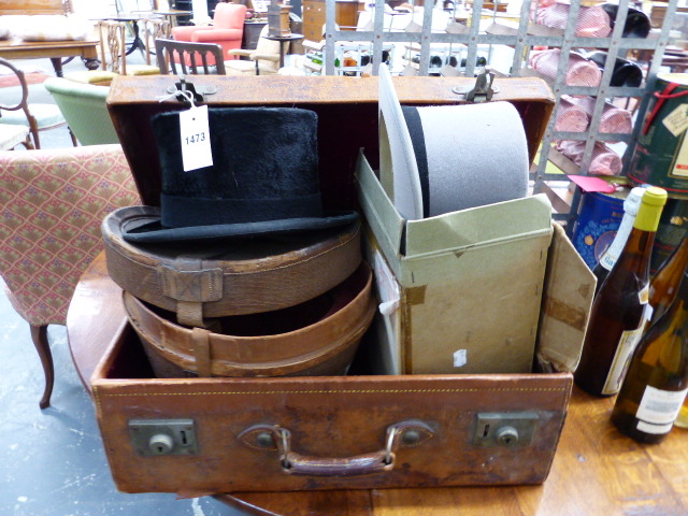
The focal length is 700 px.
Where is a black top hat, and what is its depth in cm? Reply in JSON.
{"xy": [241, 178], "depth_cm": 94.9}
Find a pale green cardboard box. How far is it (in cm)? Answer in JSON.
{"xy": [475, 287], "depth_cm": 86.4}
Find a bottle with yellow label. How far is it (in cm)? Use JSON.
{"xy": [621, 304], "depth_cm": 97.3}
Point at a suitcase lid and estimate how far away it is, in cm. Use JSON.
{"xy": [317, 98], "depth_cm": 98.4}
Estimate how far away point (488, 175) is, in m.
0.893
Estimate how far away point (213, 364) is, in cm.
83.9
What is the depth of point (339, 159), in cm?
115.6
